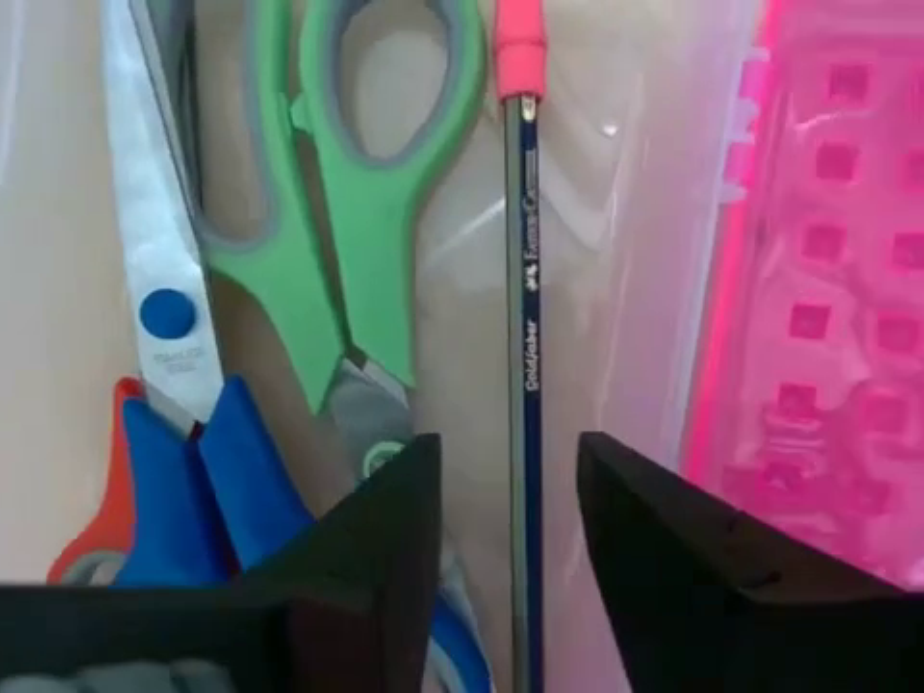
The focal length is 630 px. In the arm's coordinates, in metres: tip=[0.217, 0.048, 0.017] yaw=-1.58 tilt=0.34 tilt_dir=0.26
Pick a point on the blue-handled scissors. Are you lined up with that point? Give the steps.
Blue-handled scissors: at (205, 511)
Going straight down, the gripper lands at: (509, 436)
Error right in the picture ≈ -0.059 m
Error up in the picture ≈ -0.014 m
Picture right, in the arm's axes = (cos(yaw), sin(yaw)) = (cos(-1.58), sin(-1.58)) = (-0.009, -1.000)
Picture up, in the arm's axes = (-sin(yaw), cos(yaw)) = (1.000, -0.009)
Move = error right × picture right + error up × picture up = -0.059 × (-0.009, -1.000) + (-0.014) × (1.000, -0.009) = (-0.013, 0.059) m
New position = tip + move = (0.217, 0.048) + (-0.013, 0.059) = (0.204, 0.107) m
Distance to move = √((-0.013)² + 0.059²) = 0.060 m
Lined up (within 0.02 m)? 0.060 ≥ 0.02, so no
